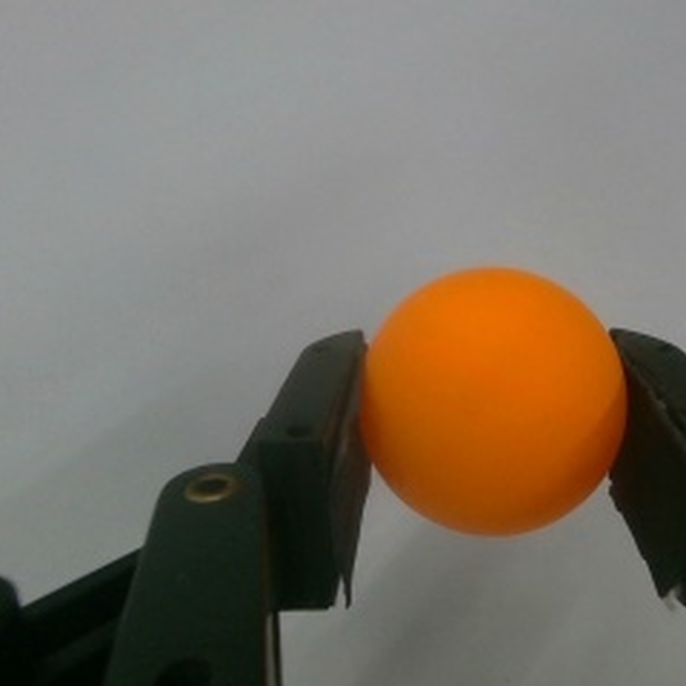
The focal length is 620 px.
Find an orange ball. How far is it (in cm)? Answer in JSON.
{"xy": [495, 390], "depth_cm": 6.8}
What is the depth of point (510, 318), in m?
0.071
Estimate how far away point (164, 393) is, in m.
0.172
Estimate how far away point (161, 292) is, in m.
0.190
